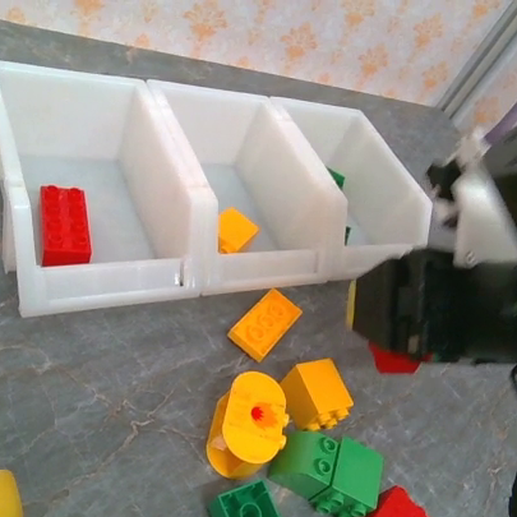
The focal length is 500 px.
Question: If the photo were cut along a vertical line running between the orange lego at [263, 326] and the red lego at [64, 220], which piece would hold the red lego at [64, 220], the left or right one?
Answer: left

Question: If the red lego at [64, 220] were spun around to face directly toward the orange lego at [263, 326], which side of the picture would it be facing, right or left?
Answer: right

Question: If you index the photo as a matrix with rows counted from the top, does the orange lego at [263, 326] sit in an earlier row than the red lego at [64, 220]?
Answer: no

